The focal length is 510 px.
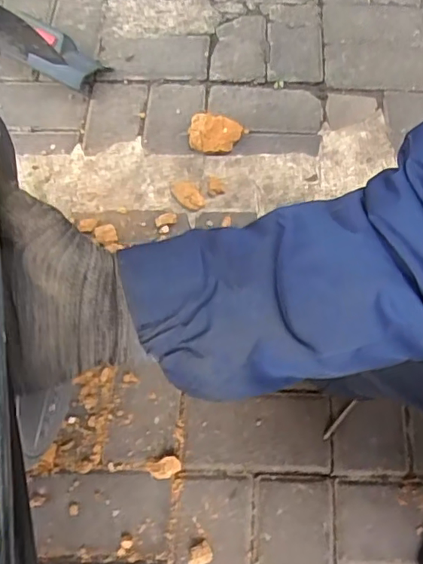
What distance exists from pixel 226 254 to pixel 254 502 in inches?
18.70

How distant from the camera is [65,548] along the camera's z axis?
700 millimetres

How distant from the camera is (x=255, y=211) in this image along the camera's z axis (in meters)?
0.798

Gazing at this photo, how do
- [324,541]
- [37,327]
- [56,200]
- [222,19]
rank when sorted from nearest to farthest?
[37,327] < [324,541] < [56,200] < [222,19]

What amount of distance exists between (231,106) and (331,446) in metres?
0.556

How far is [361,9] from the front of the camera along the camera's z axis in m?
0.924

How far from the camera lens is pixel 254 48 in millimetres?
895

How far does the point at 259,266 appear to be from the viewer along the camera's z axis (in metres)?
0.301

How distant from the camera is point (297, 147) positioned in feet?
2.704

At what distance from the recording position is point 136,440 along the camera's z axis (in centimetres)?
72.5

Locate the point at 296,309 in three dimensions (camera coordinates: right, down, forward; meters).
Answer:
(0.050, 0.015, 0.297)

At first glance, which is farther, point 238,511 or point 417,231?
point 238,511

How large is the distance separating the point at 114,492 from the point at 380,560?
1.116ft

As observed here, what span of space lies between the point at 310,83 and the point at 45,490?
0.738 metres

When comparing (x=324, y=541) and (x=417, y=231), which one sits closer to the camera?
(x=417, y=231)

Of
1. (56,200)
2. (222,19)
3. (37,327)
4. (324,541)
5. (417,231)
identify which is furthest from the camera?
(222,19)

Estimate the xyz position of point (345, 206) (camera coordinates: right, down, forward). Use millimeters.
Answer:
(86, -48, 318)

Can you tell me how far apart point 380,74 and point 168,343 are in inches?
29.86

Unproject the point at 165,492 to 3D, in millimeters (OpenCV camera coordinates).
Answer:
(-54, 264, 704)

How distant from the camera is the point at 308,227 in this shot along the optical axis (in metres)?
0.307

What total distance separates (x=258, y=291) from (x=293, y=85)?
2.250ft

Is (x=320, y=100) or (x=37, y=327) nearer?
(x=37, y=327)

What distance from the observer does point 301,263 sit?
0.300m
